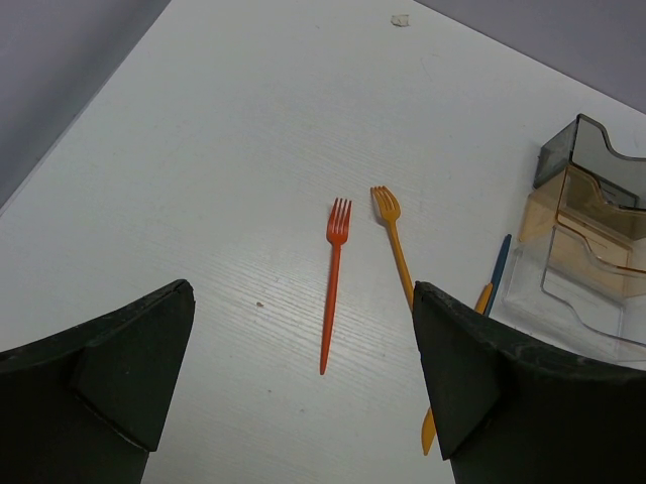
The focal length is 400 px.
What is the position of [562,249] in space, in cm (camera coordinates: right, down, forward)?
(27.2, 0.4, 43.2)

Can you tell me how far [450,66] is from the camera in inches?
21.09

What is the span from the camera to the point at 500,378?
7.7 cm

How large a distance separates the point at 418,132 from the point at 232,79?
232 mm

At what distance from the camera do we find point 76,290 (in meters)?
0.354

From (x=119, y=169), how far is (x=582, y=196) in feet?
1.695

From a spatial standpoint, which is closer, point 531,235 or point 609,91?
point 531,235

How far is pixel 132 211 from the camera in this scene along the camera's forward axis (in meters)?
0.387

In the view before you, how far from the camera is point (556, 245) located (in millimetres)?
430

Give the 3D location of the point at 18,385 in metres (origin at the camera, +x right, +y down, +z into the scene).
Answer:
(-0.049, 0.023, 0.064)

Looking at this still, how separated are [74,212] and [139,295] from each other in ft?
0.346

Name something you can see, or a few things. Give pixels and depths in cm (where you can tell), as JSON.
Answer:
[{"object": "red-orange fork", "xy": [332, 292], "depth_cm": 39.6}, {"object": "yellow-orange fork", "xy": [396, 247], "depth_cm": 42.6}, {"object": "clear bin", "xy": [535, 292]}, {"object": "grey bin", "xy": [565, 151], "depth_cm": 44.8}, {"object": "dark blue utensil", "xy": [500, 266], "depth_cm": 44.6}, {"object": "amber bin", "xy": [550, 212], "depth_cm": 42.0}]

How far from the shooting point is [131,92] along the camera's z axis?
0.429 meters

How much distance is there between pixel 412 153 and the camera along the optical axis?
0.475m

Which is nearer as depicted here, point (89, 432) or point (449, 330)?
point (89, 432)

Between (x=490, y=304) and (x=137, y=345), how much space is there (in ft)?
1.316

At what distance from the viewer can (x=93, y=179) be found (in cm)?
39.0
